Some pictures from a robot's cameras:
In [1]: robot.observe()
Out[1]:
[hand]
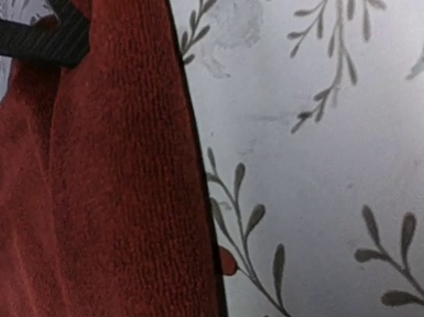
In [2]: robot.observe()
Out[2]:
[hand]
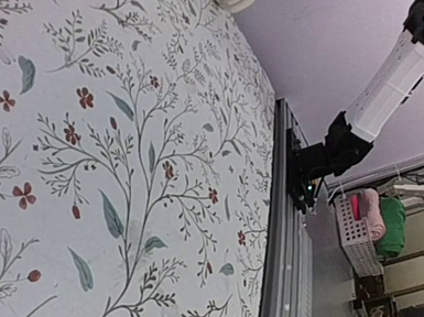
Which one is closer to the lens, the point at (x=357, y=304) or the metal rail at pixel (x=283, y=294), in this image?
The metal rail at pixel (x=283, y=294), it seems.

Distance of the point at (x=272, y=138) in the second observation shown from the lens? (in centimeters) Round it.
Its depth is about 65 cm.

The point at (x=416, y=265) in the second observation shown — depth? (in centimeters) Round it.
I'd estimate 417 cm.

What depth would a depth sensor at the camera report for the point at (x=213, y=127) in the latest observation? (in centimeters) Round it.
42 cm, roughly.

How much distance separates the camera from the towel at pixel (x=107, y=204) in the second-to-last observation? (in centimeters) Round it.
9 cm.

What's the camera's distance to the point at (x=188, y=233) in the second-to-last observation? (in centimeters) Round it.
The depth is 9 cm.

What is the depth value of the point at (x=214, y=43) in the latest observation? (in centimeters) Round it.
Roughly 54 cm.

